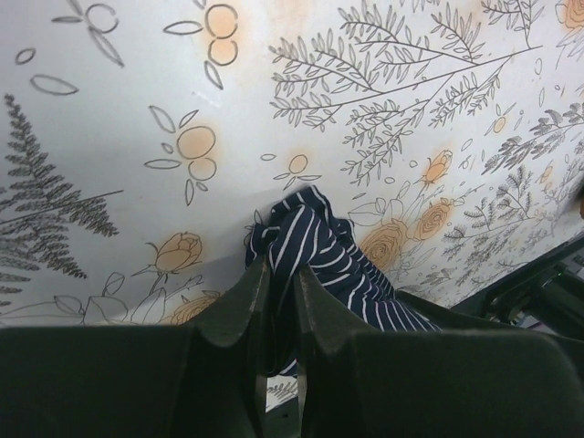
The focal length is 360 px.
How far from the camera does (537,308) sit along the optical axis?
0.375m

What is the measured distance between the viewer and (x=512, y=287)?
354mm

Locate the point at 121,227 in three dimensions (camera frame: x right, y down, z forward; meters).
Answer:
(-0.055, 0.002, 0.120)

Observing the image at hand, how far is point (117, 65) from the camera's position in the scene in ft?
0.312

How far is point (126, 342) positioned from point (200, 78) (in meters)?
0.093

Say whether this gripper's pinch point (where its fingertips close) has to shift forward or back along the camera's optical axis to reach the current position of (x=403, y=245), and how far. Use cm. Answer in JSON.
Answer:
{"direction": "forward", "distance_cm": 6.6}

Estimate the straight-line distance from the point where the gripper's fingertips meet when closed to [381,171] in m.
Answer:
0.067

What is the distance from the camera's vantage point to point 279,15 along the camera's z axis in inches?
4.30

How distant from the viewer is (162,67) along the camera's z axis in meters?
0.101

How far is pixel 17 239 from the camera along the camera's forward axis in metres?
0.105

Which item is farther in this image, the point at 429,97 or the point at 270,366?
the point at 429,97

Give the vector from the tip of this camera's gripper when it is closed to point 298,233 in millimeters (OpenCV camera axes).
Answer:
(7, -14, -10)

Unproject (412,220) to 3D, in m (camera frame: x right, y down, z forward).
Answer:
(0.074, -0.001, 0.206)

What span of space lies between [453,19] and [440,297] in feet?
0.684

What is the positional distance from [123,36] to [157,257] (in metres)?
0.074

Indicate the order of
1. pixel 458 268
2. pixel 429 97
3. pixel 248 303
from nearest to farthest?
pixel 248 303 < pixel 429 97 < pixel 458 268

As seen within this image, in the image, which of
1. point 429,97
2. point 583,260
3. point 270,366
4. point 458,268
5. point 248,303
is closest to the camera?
point 248,303

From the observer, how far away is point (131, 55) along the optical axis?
3.76 inches

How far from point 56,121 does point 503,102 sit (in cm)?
20.6

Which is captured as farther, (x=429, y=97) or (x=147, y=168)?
(x=429, y=97)

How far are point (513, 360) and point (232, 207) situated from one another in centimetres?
11.5

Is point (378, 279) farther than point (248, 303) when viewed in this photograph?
Yes

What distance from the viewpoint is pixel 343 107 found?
13.9cm

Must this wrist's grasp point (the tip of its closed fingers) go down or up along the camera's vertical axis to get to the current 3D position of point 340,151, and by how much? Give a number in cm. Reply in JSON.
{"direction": "up", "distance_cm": 4.8}

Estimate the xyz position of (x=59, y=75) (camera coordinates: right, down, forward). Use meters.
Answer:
(-0.057, -0.037, 0.090)

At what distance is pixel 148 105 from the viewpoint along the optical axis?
0.104 meters

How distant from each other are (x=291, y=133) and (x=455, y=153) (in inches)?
4.25
